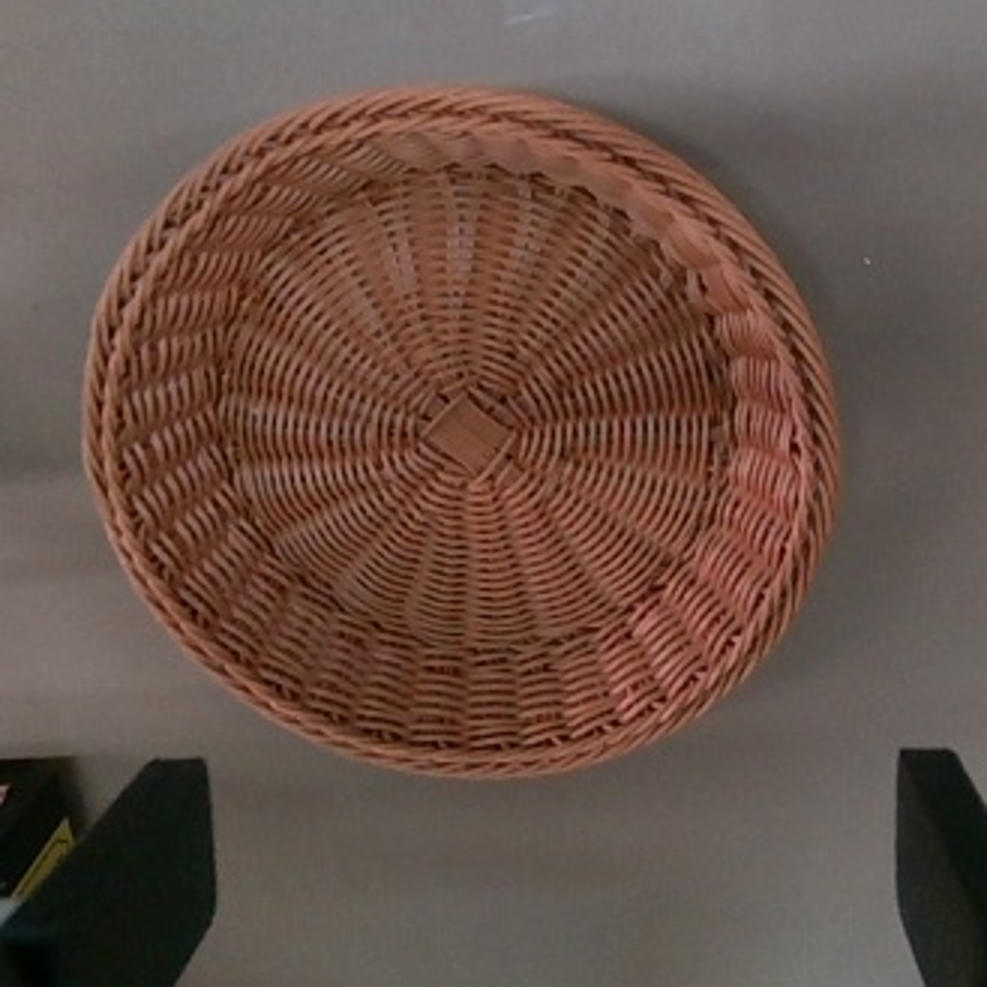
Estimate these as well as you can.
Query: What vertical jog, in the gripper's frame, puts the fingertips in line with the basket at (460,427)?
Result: 1.5 inches down
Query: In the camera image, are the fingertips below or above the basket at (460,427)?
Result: below
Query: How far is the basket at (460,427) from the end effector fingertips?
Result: approximately 13.4 inches
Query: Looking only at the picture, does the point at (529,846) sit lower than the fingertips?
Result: yes
